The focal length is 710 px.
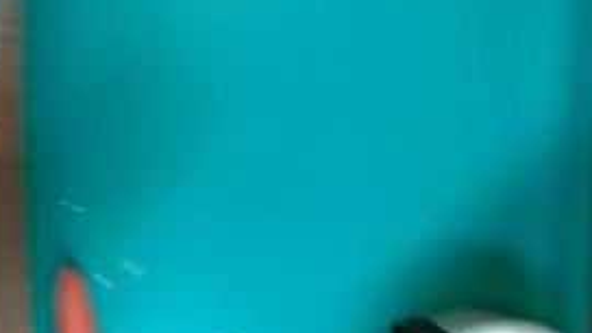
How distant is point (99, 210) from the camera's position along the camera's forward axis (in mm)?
360

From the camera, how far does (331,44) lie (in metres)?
0.372

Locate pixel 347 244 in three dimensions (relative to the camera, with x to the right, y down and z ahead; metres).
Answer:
(0.026, 0.042, 0.401)

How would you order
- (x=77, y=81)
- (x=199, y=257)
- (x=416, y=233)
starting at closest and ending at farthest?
(x=77, y=81)
(x=199, y=257)
(x=416, y=233)

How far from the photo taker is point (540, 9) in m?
0.399

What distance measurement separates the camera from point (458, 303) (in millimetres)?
428

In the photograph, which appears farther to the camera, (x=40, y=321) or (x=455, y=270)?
(x=455, y=270)

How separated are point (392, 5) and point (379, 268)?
0.472 ft

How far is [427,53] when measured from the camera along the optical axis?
388 millimetres

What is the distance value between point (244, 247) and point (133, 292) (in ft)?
0.209

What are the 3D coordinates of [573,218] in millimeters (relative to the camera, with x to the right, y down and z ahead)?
(154, 28, 433)

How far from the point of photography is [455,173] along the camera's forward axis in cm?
40.8

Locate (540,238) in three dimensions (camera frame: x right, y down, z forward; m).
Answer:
(0.135, 0.039, 0.432)

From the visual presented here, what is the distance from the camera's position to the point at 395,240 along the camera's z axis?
0.408 metres

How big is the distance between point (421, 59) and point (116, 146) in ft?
0.548

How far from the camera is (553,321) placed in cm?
44.7

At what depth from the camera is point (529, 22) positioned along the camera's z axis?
0.399 m

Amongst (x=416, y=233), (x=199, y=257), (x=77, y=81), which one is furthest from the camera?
(x=416, y=233)

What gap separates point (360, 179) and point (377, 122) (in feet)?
0.105

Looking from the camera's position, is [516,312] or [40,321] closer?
[40,321]

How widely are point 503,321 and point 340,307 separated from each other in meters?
0.097

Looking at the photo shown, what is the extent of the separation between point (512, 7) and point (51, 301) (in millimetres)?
289

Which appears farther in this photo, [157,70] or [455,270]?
[455,270]
